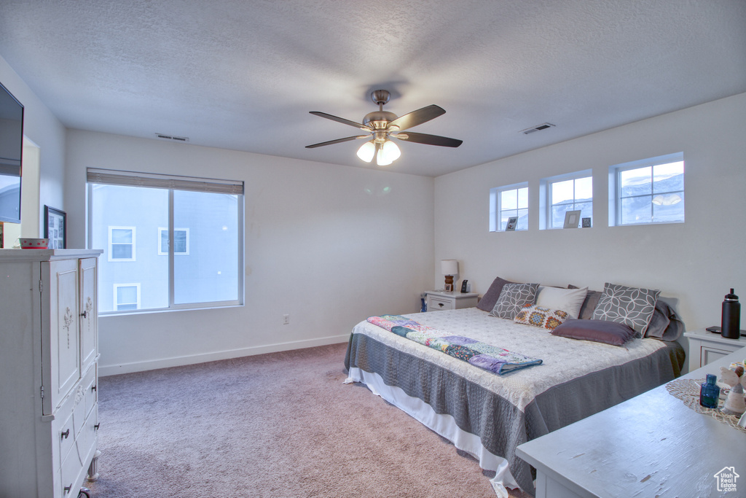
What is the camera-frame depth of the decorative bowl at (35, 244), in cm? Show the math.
Edges: (19, 243), (48, 243)
Actual size parallel to the image plane ≈ 11.5 cm
Size in pixels = 48 − 19 = 29 px
Focal length ≈ 350 px
Depth = focal length × actual size / size in pixels = 350 × 11.5 / 29 = 138.8 cm
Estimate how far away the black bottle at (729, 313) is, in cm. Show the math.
Edges: (730, 288), (730, 338)
Actual size parallel to the image plane ≈ 33.3 cm
Size in pixels = 338 − 288 = 50 px
Depth = focal length × actual size / size in pixels = 350 × 33.3 / 50 = 233.1 cm
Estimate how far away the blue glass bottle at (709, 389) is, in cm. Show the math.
Edges: (712, 374), (708, 408)
Actual size parallel to the image plane ≈ 11.3 cm
Size in pixels = √((712 − 708)² + (408 − 374)²) = 34 px
Depth = focal length × actual size / size in pixels = 350 × 11.3 / 34 = 116.3 cm
